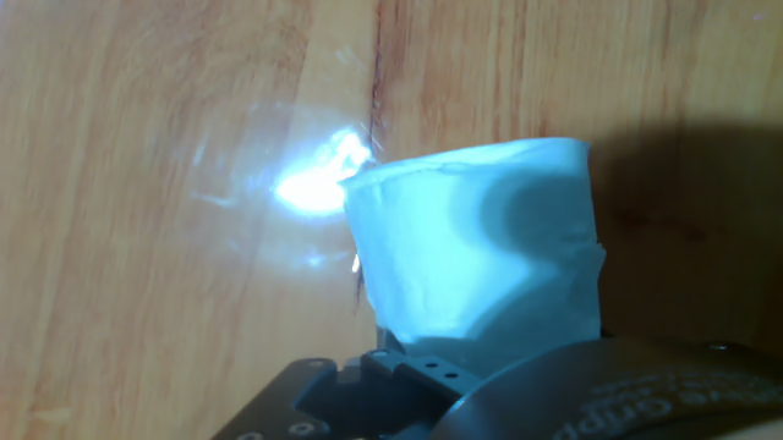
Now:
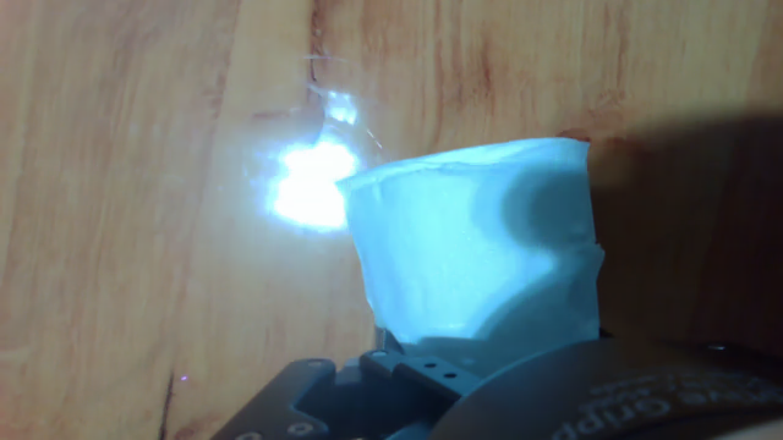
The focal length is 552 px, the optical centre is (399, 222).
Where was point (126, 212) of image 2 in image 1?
[177, 276]
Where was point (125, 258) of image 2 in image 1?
[173, 323]
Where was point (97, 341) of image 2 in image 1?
[140, 406]
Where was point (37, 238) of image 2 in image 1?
[83, 300]
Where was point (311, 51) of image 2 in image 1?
[371, 123]
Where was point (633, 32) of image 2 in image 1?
[691, 116]
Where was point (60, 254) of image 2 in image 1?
[107, 317]
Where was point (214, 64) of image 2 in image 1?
[273, 131]
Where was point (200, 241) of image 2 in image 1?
[250, 308]
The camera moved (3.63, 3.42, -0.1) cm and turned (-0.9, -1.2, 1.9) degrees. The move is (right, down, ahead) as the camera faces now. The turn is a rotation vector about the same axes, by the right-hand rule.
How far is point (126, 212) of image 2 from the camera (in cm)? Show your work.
Match in image 1: (177, 276)
Lens distortion: small
With the camera's turn undone = (177, 276) rotated by (0.9, 1.2, -1.9) degrees = (192, 274)
Shift in x = 192 − 126 = 66 px
Pixels from centre = 192 − 399 = -207 px
Depth = (focal length × move right − pixels from centre × move ahead) / shift = (552 × 3.63 − (-207) × (-0.1)) / 66 = (2003.76 − 20.7) / 66 = 1983.06 / 66 = 30.0 cm
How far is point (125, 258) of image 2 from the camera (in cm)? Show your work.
Match in image 1: (173, 323)
Lens distortion: small
With the camera's turn undone = (173, 323) rotated by (0.9, 1.2, -1.9) degrees = (190, 320)
Shift in x = 190 − 125 = 65 px
Pixels from centre = 190 − 399 = -209 px
Depth = (focal length × move right − pixels from centre × move ahead) / shift = (552 × 3.63 − (-209) × (-0.1)) / 65 = (2003.76 − 20.9) / 65 = 1982.86 / 65 = 30.5 cm
